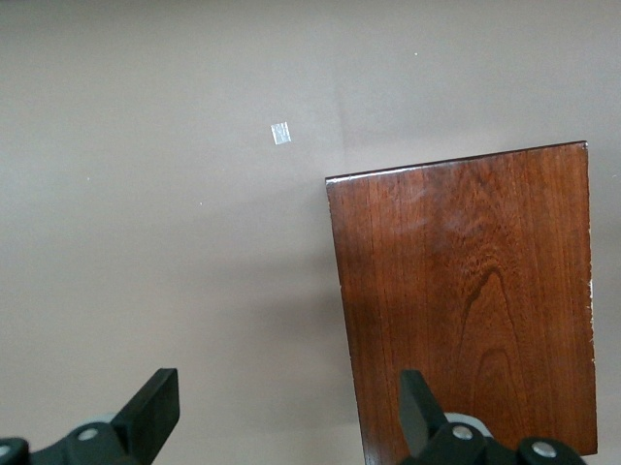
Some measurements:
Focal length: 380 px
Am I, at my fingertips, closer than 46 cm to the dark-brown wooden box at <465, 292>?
Yes

